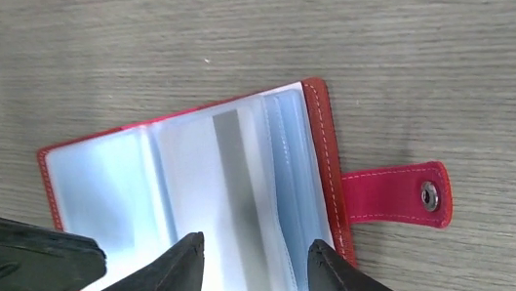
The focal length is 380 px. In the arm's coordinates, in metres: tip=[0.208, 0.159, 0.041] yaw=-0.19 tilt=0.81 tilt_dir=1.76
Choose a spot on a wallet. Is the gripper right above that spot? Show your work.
Wallet: pixel (241, 170)
Where the gripper would land: (268, 236)
Error right in the picture ≈ -0.013 m
Error up in the picture ≈ 0.028 m
Picture right, in the arm's axes = (cos(yaw), sin(yaw)) = (cos(-0.19), sin(-0.19)) = (0.982, -0.189)
Picture up, in the arm's axes = (-sin(yaw), cos(yaw)) = (0.189, 0.982)
Move = error right × picture right + error up × picture up = -0.013 × (0.982, -0.189) + 0.028 × (0.189, 0.982) = (-0.007, 0.030) m
Goal = tip + move = (0.208, 0.159) + (-0.007, 0.030) = (0.201, 0.189) m
Distance to move = √((-0.007)² + 0.030²) = 0.031 m
Lined up (within 0.02 m)? 0.031 ≥ 0.02, so no
